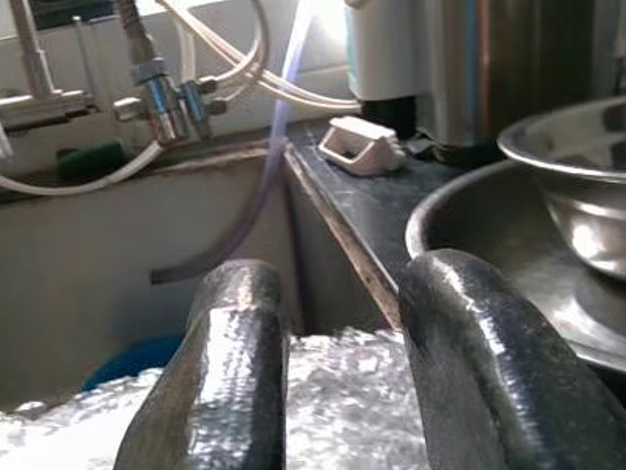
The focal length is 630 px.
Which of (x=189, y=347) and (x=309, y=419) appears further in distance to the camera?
(x=309, y=419)

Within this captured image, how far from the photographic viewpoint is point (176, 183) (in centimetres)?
56.9

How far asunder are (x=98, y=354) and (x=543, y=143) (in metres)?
0.489

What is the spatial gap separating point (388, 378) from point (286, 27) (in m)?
0.489

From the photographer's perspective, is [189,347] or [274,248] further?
[274,248]

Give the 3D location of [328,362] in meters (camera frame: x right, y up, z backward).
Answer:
(0.004, -0.034, -0.164)

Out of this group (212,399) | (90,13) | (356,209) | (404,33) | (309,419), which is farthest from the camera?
(90,13)

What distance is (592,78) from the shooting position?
39.0 cm

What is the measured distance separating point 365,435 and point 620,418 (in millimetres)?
84

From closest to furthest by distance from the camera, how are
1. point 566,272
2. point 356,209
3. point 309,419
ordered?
point 309,419
point 566,272
point 356,209

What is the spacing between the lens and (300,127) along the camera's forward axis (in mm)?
563

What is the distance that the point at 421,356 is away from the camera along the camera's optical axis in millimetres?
98

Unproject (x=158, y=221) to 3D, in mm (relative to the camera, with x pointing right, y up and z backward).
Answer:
(-147, 12, -576)

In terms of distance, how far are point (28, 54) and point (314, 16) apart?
0.845ft

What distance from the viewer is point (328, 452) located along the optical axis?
0.137 m

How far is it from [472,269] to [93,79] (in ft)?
1.746

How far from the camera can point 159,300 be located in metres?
0.598

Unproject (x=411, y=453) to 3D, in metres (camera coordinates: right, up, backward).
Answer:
(0.022, -0.049, -0.138)

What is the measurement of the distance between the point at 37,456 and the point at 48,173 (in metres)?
0.465

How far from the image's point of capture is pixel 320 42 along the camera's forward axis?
59.1cm

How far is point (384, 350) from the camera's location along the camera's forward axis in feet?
0.551

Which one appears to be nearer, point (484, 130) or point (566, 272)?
point (566, 272)

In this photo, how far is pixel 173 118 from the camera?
0.398 metres
